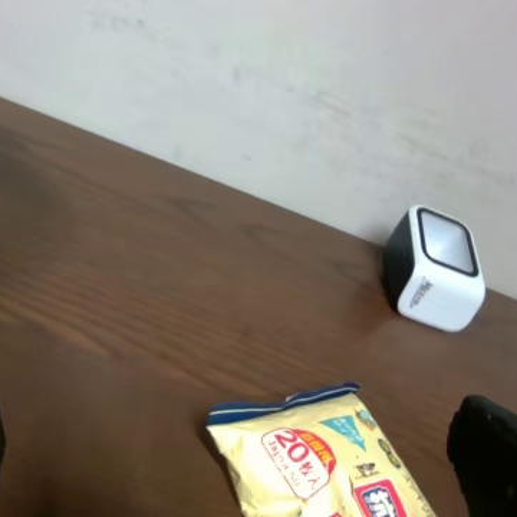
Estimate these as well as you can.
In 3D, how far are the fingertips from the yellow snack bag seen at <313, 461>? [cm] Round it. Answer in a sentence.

The gap from the gripper tips to the yellow snack bag seen at <313, 461> is around 19 centimetres.

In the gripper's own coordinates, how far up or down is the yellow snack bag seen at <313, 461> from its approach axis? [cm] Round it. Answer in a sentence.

The gripper's vertical error to the yellow snack bag seen at <313, 461>, expressed in its own frame, is 14 centimetres down.

